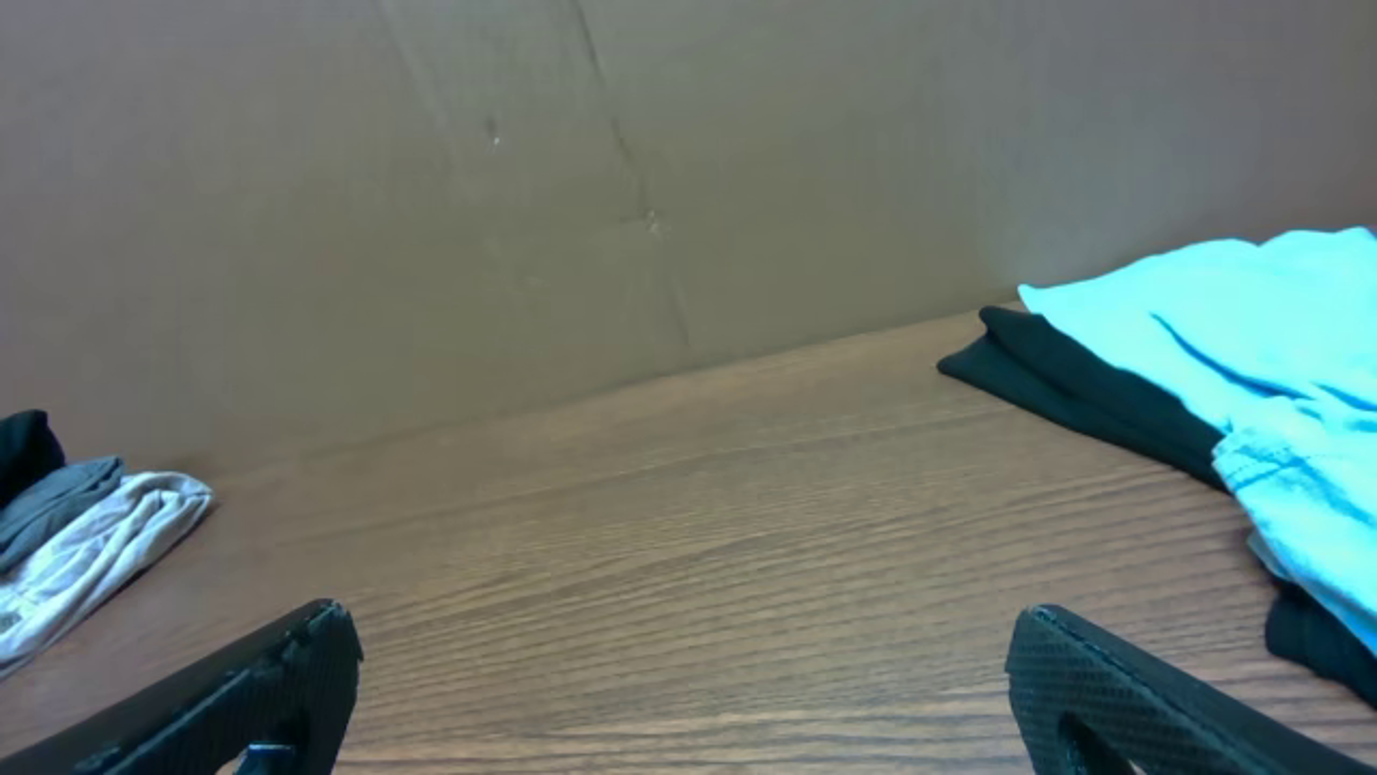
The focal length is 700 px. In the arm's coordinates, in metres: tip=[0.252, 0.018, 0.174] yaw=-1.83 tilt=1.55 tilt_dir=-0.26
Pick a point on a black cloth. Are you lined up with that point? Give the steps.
Black cloth: pixel (1313, 642)
Going straight down, the gripper lands: below the image
Gap right in the image ≈ 0.189 m
Gap up in the image ≈ 0.118 m
Image right, in the arm's axes = (cos(yaw), sin(yaw)) = (cos(-1.83), sin(-1.83)) = (-0.256, -0.967)
Image up, in the arm's axes = (-sin(yaw), cos(yaw)) = (0.967, -0.256)
Move = gap right * image right + gap up * image up = 0.189 * (-0.256, -0.967) + 0.118 * (0.967, -0.256) = (0.066, -0.213) m
Goal = tip + move = (0.252, 0.018) + (0.066, -0.213) = (0.318, -0.195) m
Distance to move = sqrt(0.066^2 + (-0.213)^2) = 0.223 m
Lined up (within 0.02 m)? 0.223 >= 0.02, so no
